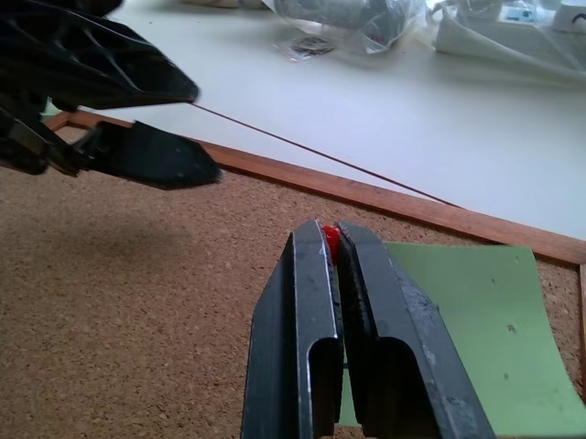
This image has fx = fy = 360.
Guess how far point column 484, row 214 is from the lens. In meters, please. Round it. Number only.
0.19
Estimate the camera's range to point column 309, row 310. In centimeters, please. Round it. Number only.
6
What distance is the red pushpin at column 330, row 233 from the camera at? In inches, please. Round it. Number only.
3
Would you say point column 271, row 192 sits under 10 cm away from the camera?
no
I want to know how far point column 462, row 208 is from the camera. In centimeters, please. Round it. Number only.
21
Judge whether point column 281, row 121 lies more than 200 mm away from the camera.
yes
